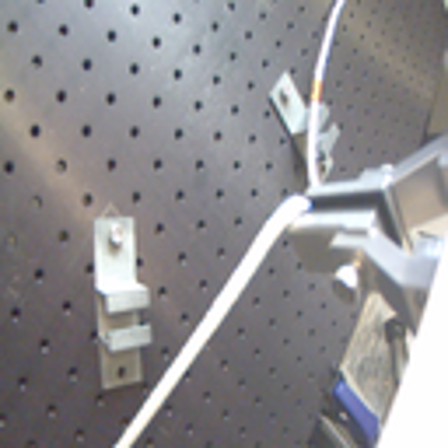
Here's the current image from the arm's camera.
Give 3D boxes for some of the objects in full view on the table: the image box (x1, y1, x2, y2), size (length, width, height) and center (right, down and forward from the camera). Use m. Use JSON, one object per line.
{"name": "silver metal bracket", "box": [94, 217, 150, 388], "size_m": [0.088, 0.034, 0.028], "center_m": [-0.065, 0.041, 0.232]}

